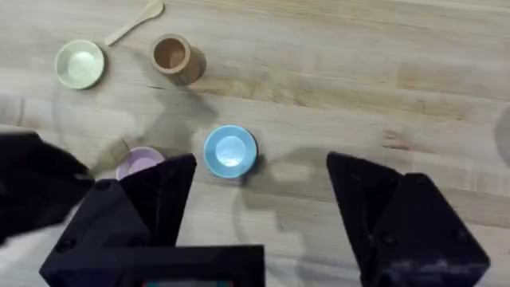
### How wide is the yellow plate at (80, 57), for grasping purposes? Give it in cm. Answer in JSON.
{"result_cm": 8.0}

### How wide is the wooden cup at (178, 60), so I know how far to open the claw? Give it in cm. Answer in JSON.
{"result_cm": 5.3}

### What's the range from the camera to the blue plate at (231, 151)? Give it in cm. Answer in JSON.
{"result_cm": 43.1}

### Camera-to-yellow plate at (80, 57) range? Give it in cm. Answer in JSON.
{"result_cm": 46.1}

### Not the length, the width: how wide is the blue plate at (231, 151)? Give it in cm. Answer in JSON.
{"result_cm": 7.8}

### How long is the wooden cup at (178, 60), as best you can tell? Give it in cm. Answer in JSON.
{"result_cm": 7.8}

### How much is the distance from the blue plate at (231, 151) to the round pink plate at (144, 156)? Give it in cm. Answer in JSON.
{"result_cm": 13.2}

